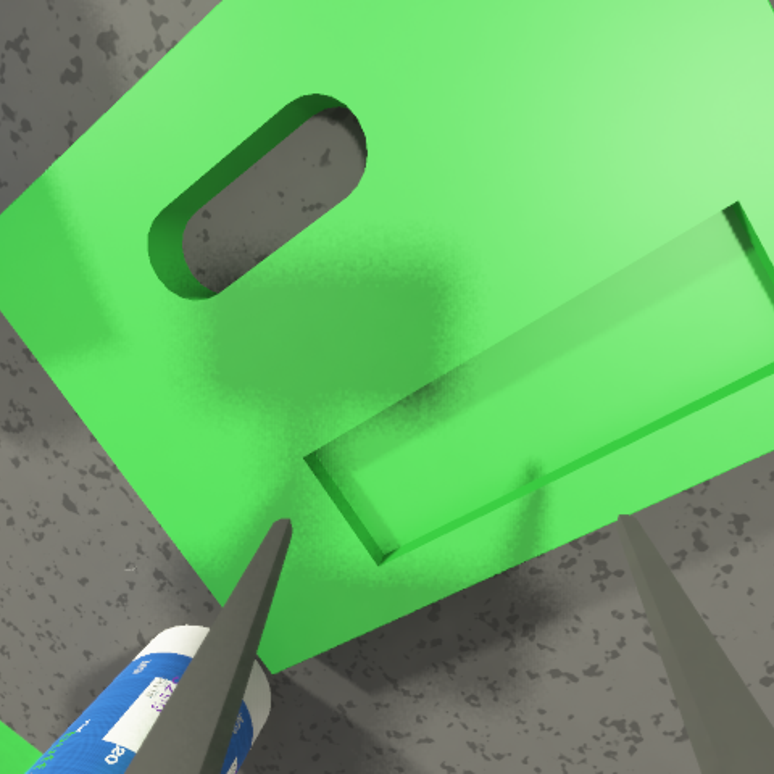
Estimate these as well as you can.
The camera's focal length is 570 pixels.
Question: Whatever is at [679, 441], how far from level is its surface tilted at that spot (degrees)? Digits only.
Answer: 0

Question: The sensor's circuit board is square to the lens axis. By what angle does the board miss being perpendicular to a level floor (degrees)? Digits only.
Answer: 68

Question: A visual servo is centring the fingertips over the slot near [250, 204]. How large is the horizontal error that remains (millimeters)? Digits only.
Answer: 90

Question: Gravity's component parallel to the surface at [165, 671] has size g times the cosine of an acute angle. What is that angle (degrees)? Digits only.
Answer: 0

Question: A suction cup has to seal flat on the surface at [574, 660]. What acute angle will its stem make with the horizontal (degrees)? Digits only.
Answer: 90

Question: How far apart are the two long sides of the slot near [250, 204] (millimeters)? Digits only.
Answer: 28

